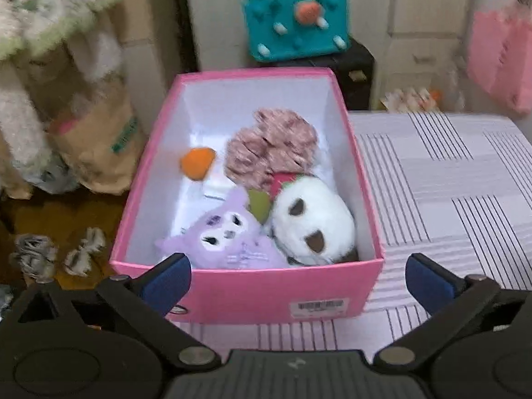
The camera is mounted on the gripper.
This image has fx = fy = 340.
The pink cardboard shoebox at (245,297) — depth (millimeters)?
259 mm
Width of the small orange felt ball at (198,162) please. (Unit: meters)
0.039 m
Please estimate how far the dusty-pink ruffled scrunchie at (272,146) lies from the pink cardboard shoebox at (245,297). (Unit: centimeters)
19.3 cm
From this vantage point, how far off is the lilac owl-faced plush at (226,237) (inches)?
12.4 in
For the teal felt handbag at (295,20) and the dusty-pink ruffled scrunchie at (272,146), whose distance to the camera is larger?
The teal felt handbag
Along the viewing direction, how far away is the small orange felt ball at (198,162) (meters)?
0.428 m
